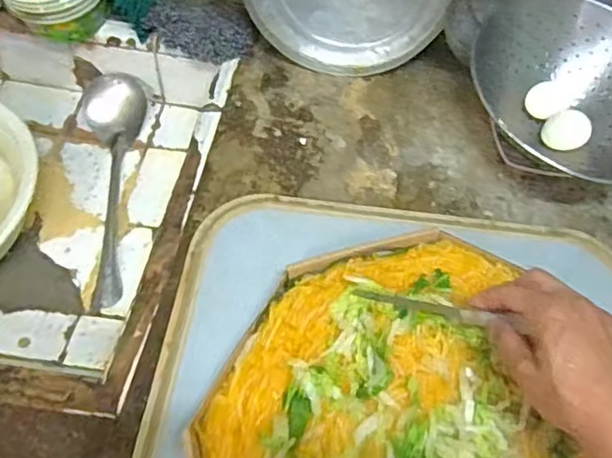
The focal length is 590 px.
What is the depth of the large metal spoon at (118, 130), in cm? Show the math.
Opposite edges: (112, 73), (112, 307)
Actual size across the line of sight ≈ 28.6 cm
Apparent size = 307 - 73 = 234 px
Depth = focal length · actual size / apparent size = 590 · 28.6 / 234 = 72.1 cm
